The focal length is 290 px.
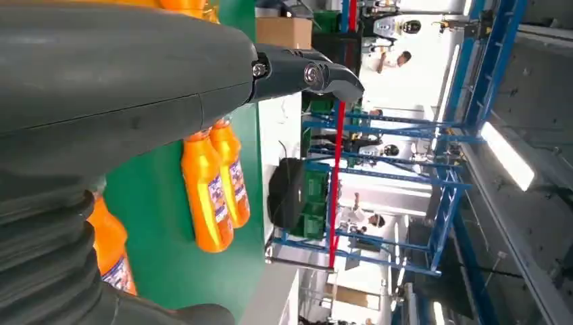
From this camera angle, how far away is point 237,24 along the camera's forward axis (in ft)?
2.345
